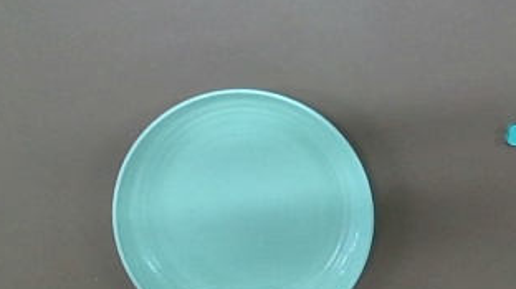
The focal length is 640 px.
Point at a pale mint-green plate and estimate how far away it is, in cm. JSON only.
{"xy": [242, 203], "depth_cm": 50.2}
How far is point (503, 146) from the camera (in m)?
0.496
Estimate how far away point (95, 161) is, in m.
0.504
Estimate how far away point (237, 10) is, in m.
0.488
